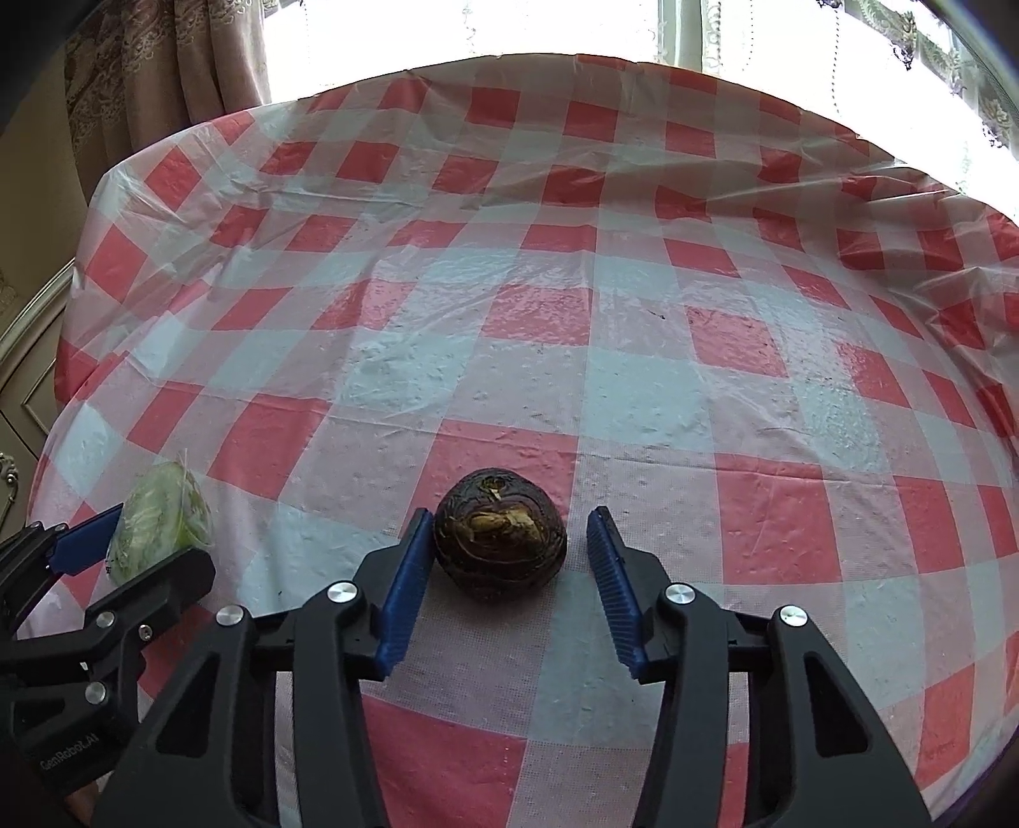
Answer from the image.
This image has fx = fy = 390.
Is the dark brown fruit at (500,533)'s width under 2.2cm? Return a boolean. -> False
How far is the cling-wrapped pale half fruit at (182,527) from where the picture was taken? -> Roughly 9.1cm.
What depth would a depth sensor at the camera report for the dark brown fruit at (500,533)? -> Roughly 10.5cm.
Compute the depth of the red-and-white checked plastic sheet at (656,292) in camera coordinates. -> Roughly 22.4cm.
